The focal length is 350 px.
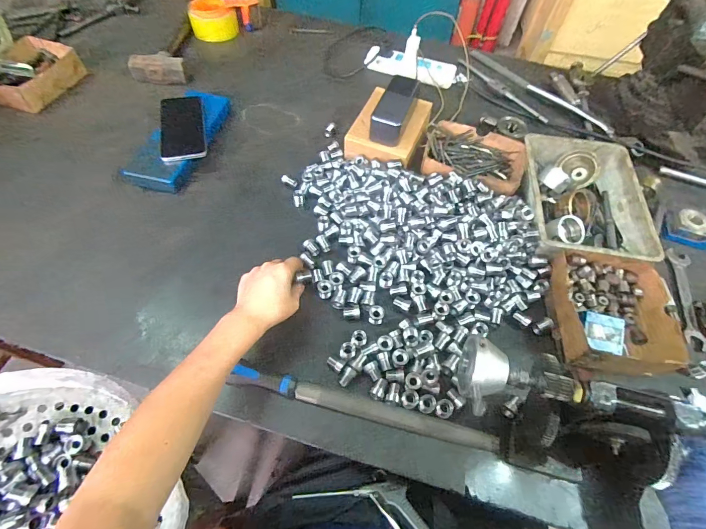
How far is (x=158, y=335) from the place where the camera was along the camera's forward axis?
1.557 feet

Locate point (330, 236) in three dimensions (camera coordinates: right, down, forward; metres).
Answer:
(-0.036, -0.045, 0.562)

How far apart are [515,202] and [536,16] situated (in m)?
1.840

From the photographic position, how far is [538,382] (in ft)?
0.993

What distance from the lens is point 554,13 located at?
1713 millimetres

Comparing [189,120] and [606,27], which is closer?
[189,120]

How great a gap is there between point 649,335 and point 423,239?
0.341 meters

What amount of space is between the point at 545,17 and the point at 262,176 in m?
1.914

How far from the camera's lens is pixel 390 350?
0.463 meters

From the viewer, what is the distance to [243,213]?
2.015 feet

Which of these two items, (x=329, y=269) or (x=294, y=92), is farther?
(x=294, y=92)

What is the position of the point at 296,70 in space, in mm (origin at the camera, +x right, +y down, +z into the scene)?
(-133, -460, 840)

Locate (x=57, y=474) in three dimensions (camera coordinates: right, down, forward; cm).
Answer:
(-34.3, 24.3, 41.1)

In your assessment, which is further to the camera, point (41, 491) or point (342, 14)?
point (342, 14)

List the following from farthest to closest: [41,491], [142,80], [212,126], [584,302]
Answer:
[142,80]
[212,126]
[584,302]
[41,491]

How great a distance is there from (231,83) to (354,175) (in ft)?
1.375

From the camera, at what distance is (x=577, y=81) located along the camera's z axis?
32.88 inches

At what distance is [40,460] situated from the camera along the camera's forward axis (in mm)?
426

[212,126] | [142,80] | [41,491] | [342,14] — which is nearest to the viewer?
[41,491]

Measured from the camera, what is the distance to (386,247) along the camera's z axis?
1.797 ft

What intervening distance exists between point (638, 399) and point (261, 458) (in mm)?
875

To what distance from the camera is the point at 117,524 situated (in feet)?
0.832

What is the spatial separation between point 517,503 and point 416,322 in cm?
23.1
